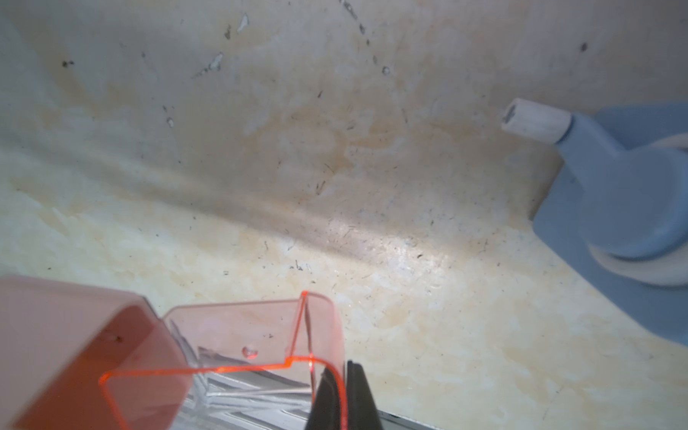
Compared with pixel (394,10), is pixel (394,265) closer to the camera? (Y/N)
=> N
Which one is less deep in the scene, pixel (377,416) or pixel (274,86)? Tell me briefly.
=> Looks like pixel (377,416).
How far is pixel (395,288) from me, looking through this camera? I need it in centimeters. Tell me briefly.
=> Maybe 15.2 cm.
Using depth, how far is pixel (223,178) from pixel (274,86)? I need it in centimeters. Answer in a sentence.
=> The distance is about 5.7 cm.
